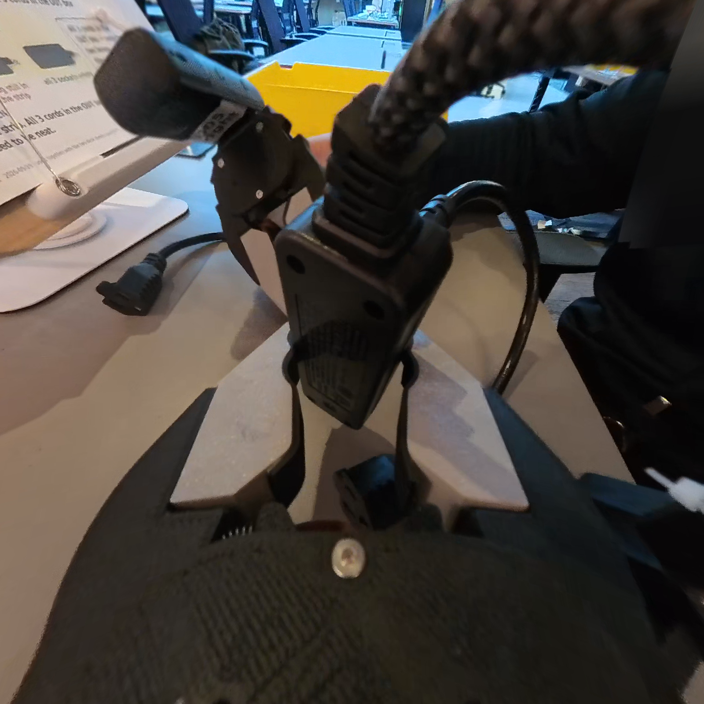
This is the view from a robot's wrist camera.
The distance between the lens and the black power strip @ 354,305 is 0.077 metres.
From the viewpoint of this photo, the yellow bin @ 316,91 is 0.382 metres away.
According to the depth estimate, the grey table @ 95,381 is 0.203 metres from the camera.
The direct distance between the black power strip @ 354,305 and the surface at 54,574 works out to 0.189 metres.
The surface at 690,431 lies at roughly 0.236 metres from the camera.
